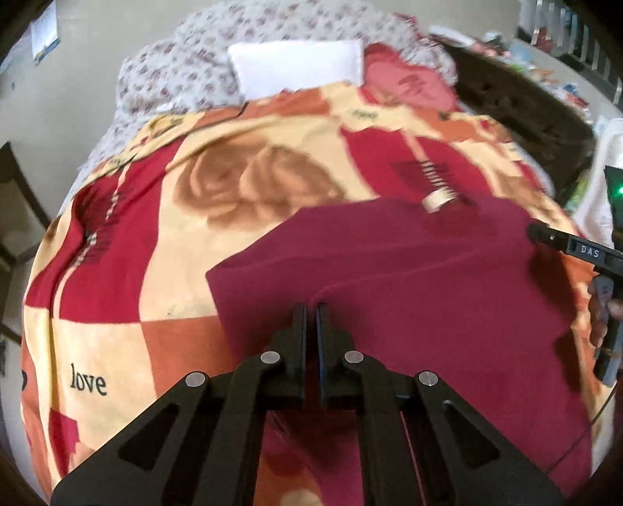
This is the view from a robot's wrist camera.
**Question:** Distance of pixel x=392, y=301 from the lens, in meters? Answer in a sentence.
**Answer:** It's roughly 0.14 meters from the lens.

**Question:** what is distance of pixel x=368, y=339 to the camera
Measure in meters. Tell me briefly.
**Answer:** 0.13 meters from the camera.

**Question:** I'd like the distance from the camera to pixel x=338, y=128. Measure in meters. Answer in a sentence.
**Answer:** That's 0.33 meters.

